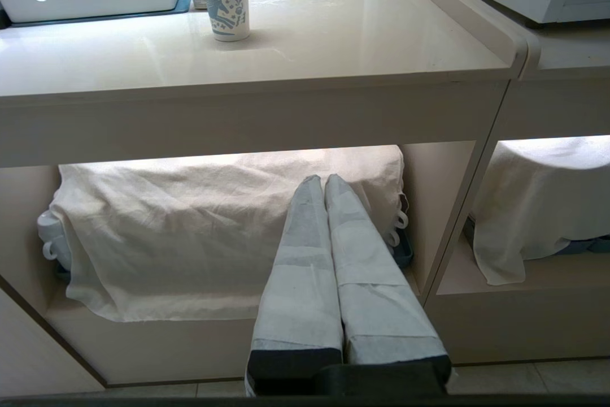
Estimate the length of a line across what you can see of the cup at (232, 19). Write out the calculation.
Real size: about 5.3 cm
Edge pixels: (211, 21), (248, 19)
Size in the image = sqrt((248 - 211)^2 + (21 - 19)^2) = 37 px
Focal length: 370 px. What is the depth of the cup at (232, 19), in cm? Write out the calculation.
Depth = focal length * real size / size in the image = 370 * 5.3 / 37 = 53.0 cm
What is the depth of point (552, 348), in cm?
98.5
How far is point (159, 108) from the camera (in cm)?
44.3
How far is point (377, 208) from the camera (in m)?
0.740
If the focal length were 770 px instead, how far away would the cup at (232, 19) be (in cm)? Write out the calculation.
Depth = focal length * real size / size in the image = 770 * 5.3 / 37 = 110.3 cm
